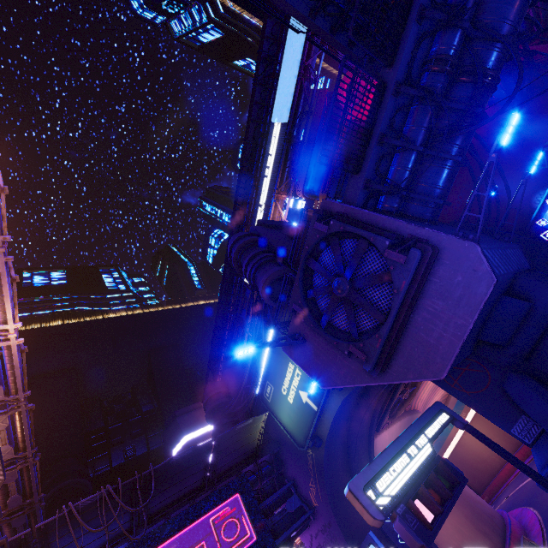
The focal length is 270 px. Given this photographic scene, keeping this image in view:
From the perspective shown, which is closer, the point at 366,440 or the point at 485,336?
the point at 485,336

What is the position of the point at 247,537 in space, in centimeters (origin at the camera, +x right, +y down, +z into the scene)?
(-165, 1614, 1680)

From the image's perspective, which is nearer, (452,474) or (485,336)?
(452,474)

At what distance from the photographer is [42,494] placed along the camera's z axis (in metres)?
20.4

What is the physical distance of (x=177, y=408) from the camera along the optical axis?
73.1 meters

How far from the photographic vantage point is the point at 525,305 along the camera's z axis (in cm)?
836

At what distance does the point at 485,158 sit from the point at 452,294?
902 inches

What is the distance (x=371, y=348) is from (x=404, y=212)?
5685mm

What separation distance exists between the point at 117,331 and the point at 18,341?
2555 inches

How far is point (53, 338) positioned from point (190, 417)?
42.0 metres

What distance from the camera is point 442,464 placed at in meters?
7.02

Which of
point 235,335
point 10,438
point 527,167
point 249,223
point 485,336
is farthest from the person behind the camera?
point 235,335

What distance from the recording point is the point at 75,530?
42.9 feet

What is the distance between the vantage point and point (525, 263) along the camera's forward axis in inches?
400

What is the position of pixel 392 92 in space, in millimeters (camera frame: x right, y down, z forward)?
(3861, -5925, 8922)

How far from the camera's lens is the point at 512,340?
874 centimetres

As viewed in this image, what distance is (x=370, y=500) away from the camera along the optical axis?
235 inches

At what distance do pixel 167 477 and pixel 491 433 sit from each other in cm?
5288

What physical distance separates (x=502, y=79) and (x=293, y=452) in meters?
30.9

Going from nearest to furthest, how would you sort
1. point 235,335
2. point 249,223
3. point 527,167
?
point 527,167, point 249,223, point 235,335

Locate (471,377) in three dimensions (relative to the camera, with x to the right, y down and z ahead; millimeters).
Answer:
(8413, 4398, 11680)

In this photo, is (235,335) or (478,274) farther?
(235,335)

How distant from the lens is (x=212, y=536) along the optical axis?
1622 centimetres
